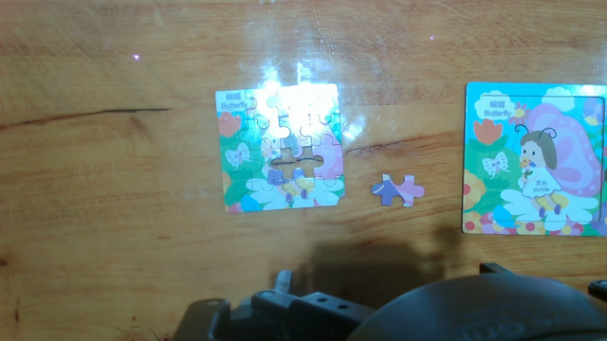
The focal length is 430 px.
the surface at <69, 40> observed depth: 42 cm.
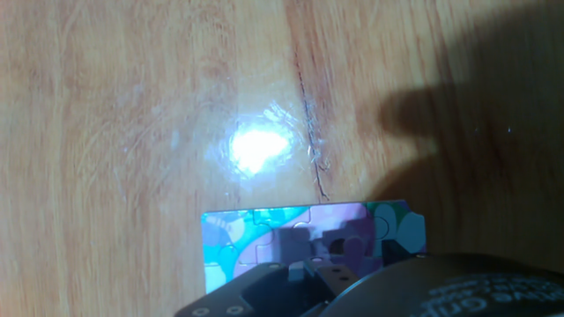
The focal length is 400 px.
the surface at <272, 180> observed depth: 22 cm.
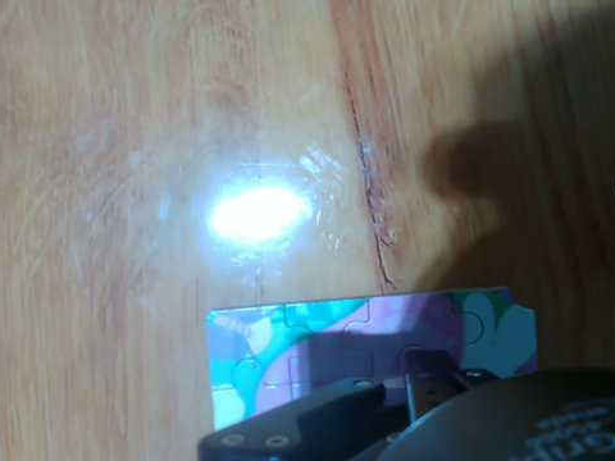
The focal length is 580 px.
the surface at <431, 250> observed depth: 21 cm.
